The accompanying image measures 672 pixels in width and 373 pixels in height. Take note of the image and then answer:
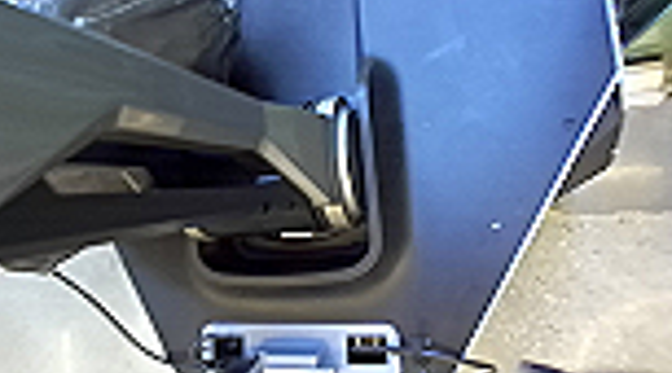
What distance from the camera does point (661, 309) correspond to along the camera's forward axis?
0.58 meters

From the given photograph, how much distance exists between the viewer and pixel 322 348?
376 mm

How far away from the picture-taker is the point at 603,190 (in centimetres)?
57.7

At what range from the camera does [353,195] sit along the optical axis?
1.109ft

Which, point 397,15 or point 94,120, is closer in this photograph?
point 94,120

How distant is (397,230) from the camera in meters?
0.38

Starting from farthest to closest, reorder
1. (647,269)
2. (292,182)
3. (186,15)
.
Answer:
(647,269), (186,15), (292,182)

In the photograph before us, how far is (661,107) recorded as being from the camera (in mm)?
576

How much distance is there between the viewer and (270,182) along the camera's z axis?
272mm

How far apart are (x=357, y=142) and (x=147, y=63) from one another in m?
0.21

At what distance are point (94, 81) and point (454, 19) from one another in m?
0.35

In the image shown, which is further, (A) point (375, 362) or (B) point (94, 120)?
(A) point (375, 362)

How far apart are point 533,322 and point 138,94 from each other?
0.67 metres

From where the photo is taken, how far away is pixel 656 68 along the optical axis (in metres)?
0.56

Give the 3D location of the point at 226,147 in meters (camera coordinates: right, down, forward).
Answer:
(-0.062, -0.022, 0.224)

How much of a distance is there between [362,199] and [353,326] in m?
0.12

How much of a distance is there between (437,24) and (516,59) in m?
0.09

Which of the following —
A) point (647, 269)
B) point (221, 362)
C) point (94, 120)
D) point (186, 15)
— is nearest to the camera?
point (94, 120)

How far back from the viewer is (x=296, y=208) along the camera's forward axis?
11.43 inches

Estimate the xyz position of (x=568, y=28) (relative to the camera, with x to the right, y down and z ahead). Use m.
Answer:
(0.215, -0.146, 0.365)

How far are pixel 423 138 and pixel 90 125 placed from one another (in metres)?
0.30

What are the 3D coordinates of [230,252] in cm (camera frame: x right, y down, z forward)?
(-10.8, 6.8, 40.5)
